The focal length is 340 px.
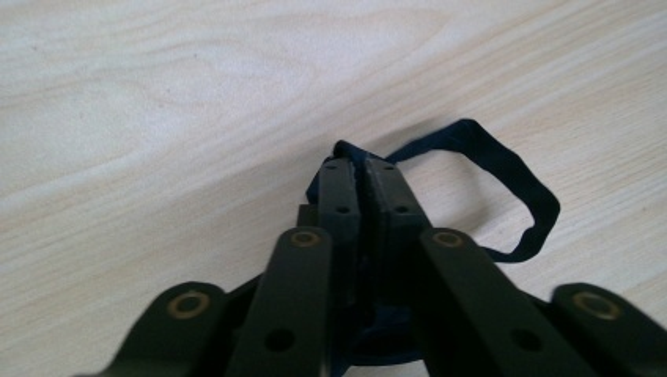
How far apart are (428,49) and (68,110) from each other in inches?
5.18

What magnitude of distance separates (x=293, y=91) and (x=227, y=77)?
0.95 inches

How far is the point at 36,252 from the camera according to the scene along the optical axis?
111mm

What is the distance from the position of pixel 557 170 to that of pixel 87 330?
18.3cm

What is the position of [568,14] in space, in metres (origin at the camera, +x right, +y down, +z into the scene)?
(0.099, -0.074, 0.143)

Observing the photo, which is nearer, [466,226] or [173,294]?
[173,294]

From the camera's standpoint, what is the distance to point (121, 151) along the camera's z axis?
0.382 ft

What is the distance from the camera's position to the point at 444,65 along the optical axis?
0.134 meters

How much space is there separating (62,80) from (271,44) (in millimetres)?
72

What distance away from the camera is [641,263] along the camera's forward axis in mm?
141

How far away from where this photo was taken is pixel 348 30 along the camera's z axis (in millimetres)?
130

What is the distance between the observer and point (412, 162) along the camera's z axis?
0.427ft

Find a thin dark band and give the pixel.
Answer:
(518,179)

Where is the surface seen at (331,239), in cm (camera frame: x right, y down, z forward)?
(-0.1, 1.1, 7.5)

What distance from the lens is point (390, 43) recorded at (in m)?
0.132

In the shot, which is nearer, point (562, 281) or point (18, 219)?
point (18, 219)

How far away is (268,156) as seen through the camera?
0.123m

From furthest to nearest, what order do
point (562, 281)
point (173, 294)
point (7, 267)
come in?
point (562, 281), point (7, 267), point (173, 294)
